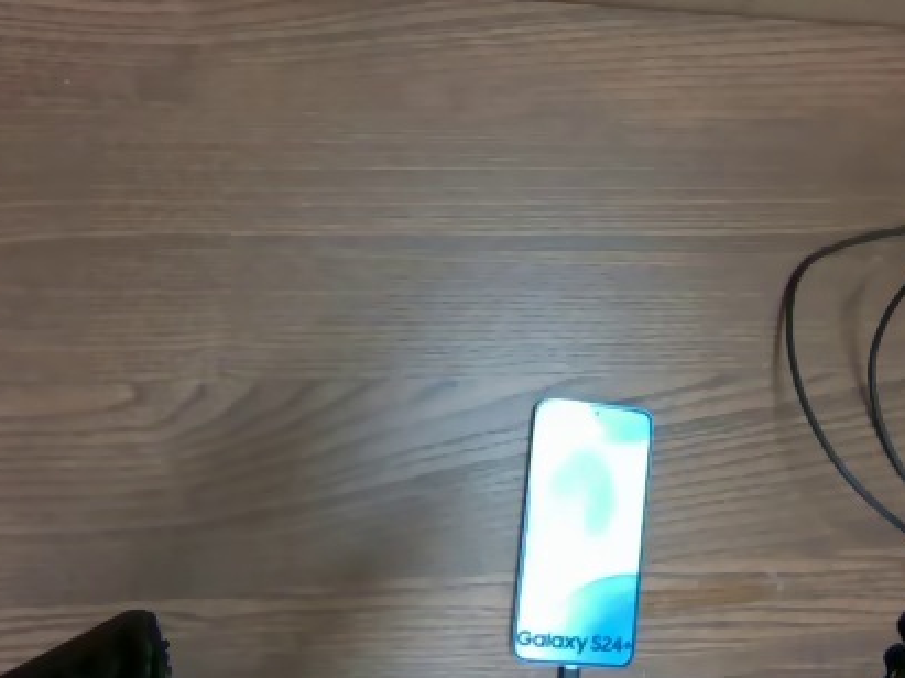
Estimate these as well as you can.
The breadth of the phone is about 7 cm.
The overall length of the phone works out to 16 cm.
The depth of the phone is 44 cm.
